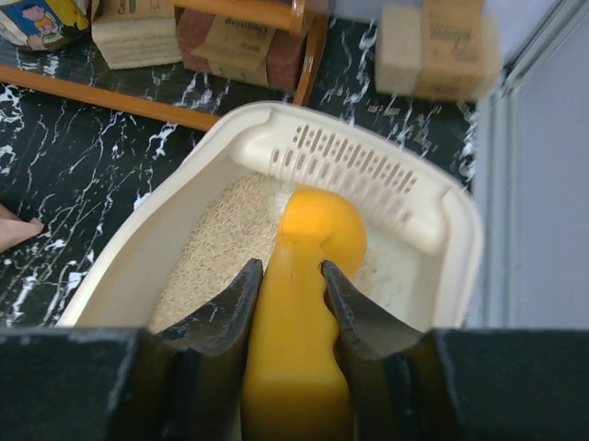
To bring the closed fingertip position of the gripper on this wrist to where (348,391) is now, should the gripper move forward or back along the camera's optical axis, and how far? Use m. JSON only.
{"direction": "back", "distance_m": 0.077}

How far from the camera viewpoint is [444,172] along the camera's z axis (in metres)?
0.44

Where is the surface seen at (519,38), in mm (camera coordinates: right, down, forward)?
(298, -251, 480)

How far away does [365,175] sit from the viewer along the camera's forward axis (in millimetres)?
330

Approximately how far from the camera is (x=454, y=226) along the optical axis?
0.30 m

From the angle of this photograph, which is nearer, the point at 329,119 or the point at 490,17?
the point at 329,119

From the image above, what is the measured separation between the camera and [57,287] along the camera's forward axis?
1.272ft

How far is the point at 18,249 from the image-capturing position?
0.40 metres

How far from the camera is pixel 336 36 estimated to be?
1.685 feet

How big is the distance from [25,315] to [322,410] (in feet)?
1.40

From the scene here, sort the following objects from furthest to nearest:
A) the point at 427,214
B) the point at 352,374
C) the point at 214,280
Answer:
the point at 214,280 → the point at 427,214 → the point at 352,374

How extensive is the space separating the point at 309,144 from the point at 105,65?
343mm

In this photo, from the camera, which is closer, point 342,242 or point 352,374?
point 352,374

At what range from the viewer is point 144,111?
43.7 centimetres

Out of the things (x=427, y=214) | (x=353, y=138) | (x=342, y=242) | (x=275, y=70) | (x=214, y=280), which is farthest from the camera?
(x=275, y=70)

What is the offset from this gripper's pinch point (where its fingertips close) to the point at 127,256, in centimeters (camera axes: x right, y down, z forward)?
(-12.5, 0.5, 11.8)

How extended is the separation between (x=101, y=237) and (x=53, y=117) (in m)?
0.19

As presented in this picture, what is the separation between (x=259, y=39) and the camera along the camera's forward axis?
0.41 metres

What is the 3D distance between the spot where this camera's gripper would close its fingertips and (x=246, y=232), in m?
0.26

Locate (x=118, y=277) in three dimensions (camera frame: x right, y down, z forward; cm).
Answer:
(-13.6, 4.0, 27.0)

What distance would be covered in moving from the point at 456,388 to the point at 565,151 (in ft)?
1.44

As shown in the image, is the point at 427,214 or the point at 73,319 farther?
the point at 427,214

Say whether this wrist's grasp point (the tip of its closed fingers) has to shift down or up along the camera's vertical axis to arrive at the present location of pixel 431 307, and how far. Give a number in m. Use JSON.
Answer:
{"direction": "down", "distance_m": 0.050}

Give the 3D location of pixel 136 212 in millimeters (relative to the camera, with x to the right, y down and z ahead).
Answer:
(-120, -9, 267)

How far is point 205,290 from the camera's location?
14.75 inches

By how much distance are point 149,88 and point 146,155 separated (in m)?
0.10

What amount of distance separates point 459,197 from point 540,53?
0.29m
